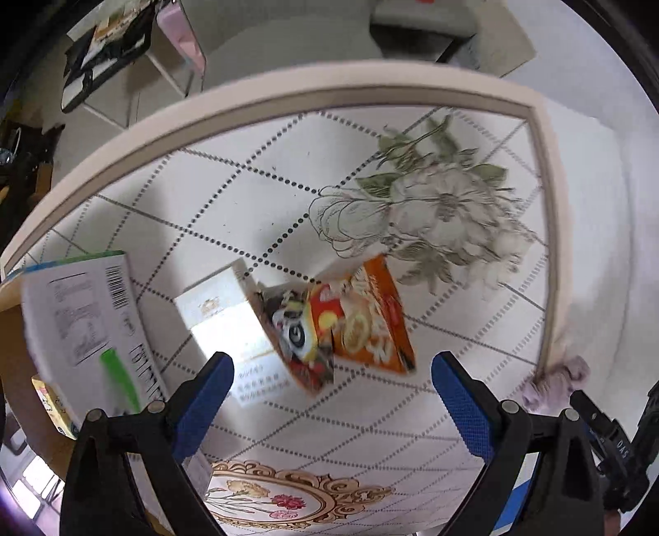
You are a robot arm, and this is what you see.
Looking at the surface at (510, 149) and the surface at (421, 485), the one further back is the surface at (421, 485).
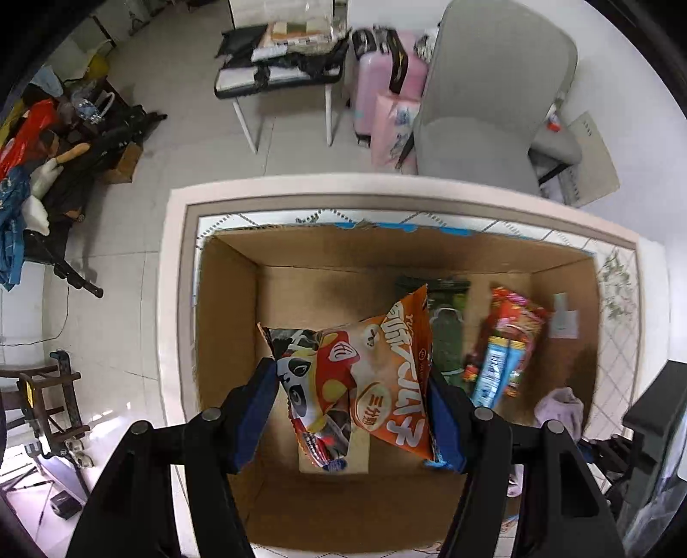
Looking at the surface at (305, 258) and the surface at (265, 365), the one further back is the surface at (305, 258).
